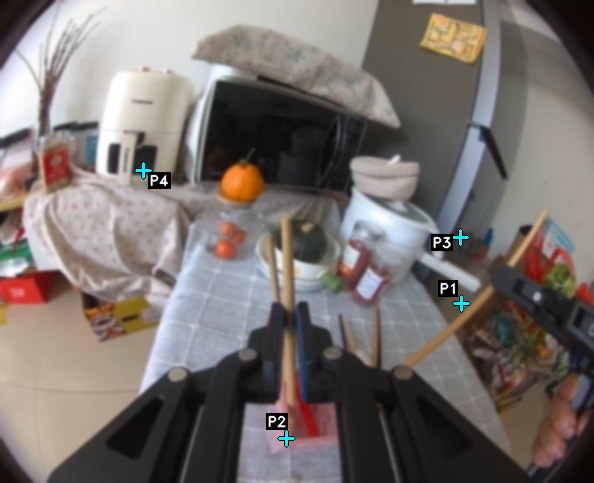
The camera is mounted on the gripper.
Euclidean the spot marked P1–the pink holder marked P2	157.5 cm.
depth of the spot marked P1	119.1 cm.
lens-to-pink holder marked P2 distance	13.4 cm.
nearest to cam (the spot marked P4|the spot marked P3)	The spot marked P4.
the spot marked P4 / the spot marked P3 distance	101.8 cm.
